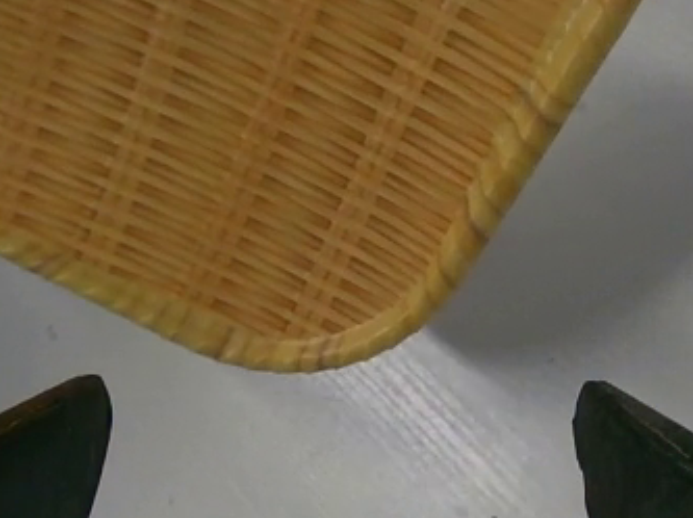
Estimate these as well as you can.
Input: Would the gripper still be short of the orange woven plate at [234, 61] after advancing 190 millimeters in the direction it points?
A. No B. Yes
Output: A. No
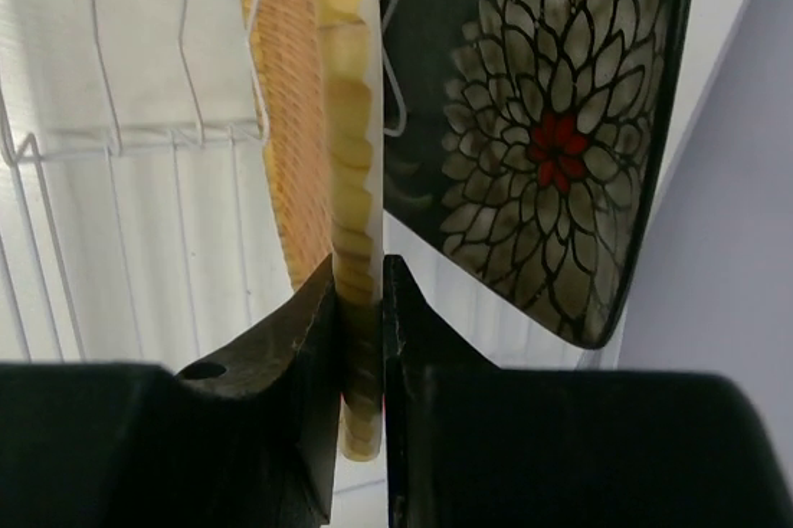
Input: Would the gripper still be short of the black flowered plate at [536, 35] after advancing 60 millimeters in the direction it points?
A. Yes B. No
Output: A. Yes
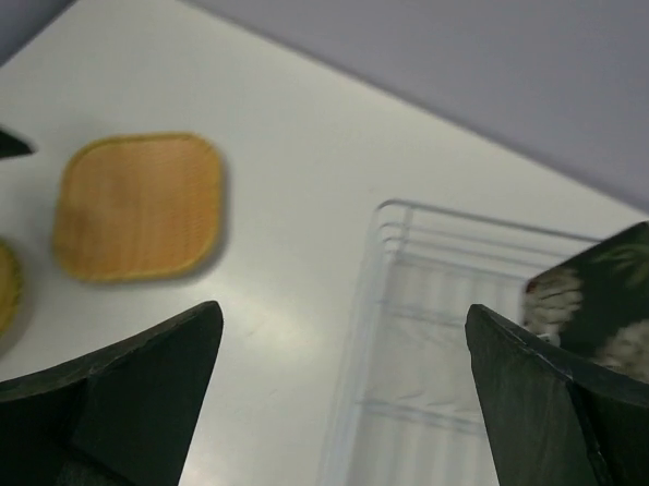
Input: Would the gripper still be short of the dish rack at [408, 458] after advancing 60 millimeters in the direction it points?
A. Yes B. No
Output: B. No
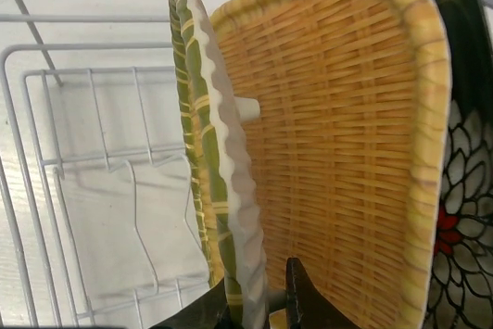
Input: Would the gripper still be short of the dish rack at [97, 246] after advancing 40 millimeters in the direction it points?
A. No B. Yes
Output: B. Yes
